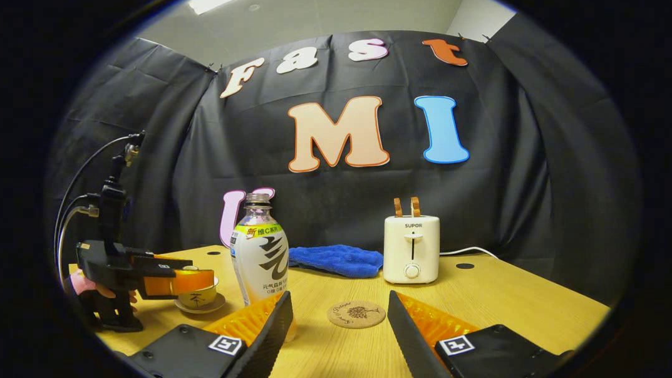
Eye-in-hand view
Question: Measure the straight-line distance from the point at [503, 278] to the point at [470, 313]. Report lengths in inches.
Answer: About 8.0 in.

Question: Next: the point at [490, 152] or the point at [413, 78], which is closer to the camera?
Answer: The point at [490, 152].

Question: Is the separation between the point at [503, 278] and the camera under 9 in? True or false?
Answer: False.

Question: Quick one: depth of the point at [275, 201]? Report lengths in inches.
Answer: About 29.0 in.

